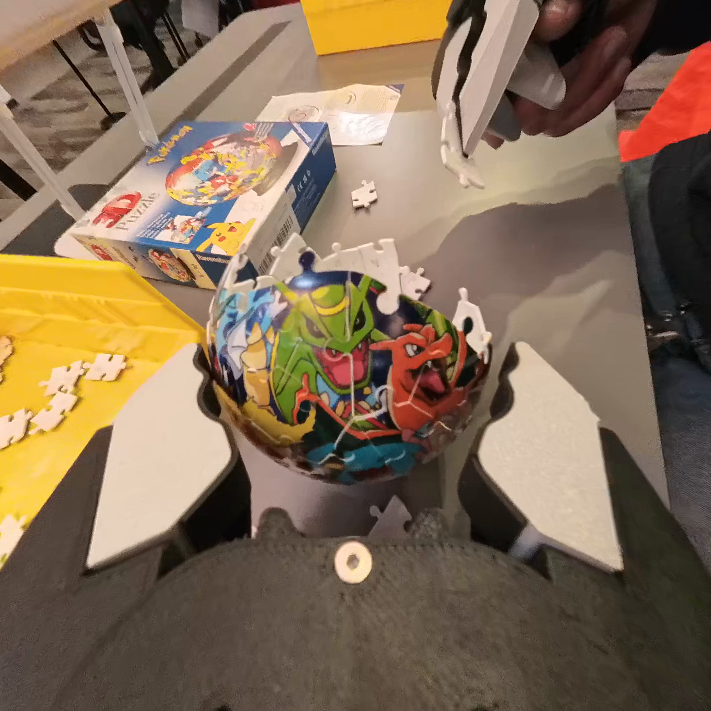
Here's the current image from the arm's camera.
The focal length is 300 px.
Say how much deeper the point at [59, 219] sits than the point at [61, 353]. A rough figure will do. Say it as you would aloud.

One hundred thirty-one millimetres

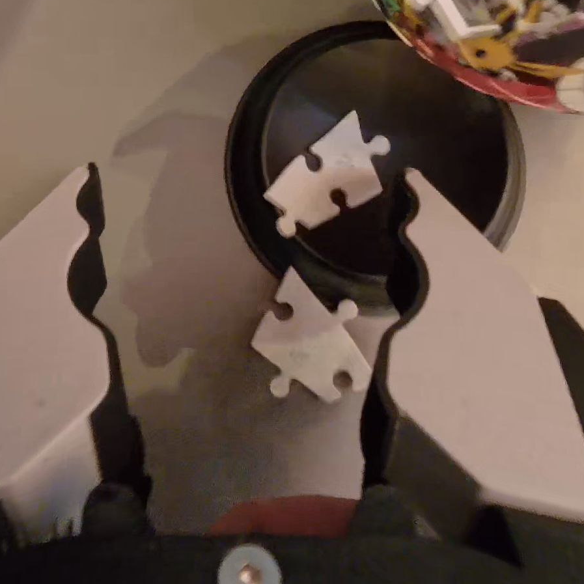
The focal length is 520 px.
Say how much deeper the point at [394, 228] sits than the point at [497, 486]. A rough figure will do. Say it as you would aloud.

Sixty-one millimetres

